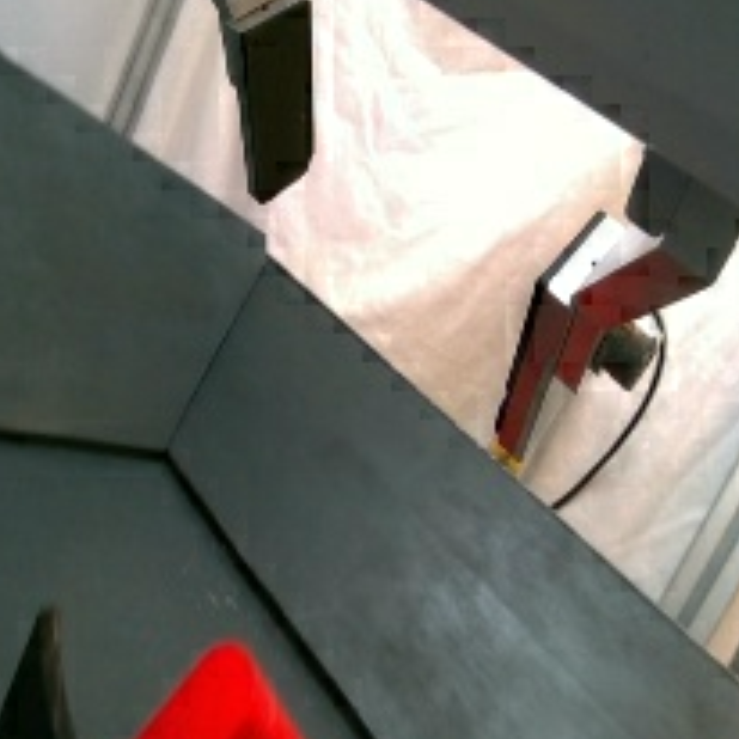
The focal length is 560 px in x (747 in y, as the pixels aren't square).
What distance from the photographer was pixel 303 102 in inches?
6.01

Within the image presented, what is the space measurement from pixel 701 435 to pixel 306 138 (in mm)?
464

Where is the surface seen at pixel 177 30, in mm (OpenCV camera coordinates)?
(-317, -420, 926)

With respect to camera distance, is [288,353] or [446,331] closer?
[288,353]

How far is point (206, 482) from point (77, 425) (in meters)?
0.105

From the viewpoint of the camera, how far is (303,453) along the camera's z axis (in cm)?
47.6

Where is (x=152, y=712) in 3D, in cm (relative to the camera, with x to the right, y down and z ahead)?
(-11.0, 13.0, 27.5)

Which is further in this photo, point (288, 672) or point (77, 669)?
point (288, 672)

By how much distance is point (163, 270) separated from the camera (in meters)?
0.497

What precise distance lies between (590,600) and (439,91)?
46.7 cm

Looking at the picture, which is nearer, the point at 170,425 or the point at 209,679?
the point at 209,679

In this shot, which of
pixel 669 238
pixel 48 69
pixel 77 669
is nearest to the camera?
pixel 669 238

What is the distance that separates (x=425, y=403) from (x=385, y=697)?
20.8 cm

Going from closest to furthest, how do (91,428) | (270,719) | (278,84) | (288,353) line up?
(278,84) → (270,719) → (91,428) → (288,353)

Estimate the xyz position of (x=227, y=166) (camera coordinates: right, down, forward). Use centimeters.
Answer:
(-20.5, -22.0, 81.3)

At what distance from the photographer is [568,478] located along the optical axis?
1.802 ft

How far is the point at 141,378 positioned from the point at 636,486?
0.442 metres

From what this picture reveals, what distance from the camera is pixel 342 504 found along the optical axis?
449mm

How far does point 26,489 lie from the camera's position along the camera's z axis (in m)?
0.343

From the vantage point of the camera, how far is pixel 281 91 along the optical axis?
0.478 feet

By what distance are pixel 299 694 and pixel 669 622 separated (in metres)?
0.265

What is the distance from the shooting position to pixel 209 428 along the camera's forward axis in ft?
1.614

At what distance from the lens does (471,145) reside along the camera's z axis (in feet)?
2.089
